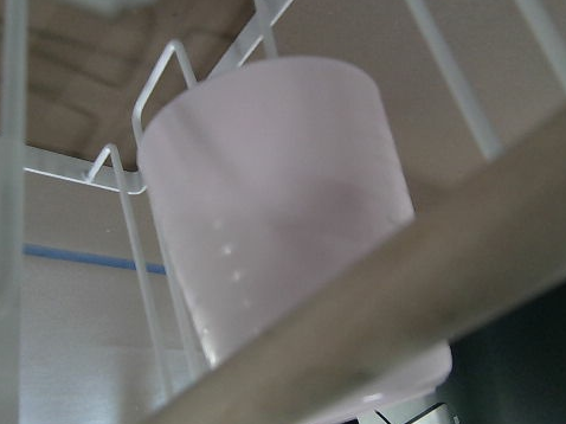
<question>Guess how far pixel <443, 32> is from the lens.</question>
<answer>Roughly 25.6 centimetres from the viewpoint.</answer>
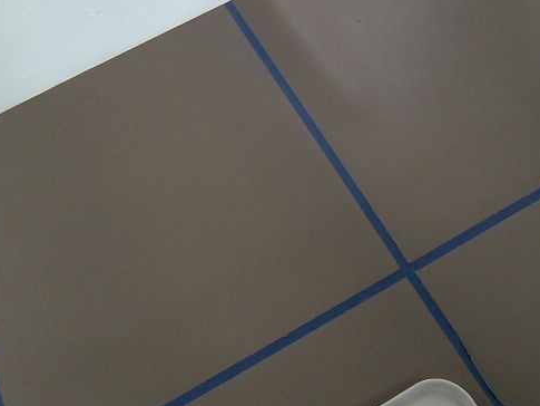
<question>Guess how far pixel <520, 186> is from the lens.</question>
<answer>Roughly 51.2 centimetres from the viewpoint.</answer>
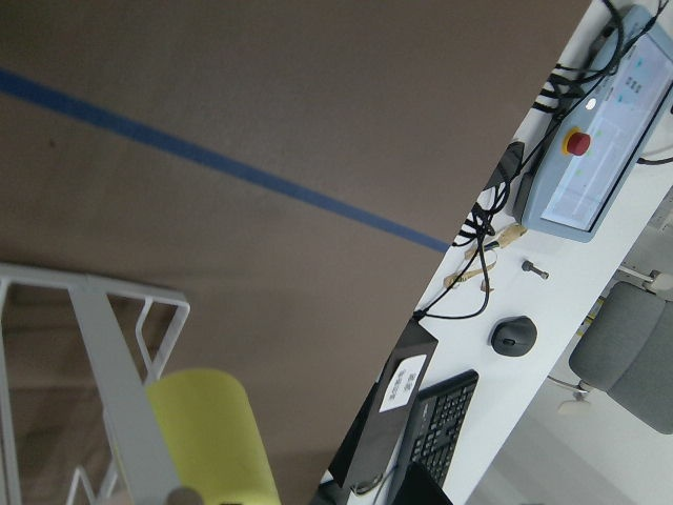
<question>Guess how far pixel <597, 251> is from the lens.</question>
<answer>Roughly 89.9 centimetres from the viewpoint.</answer>
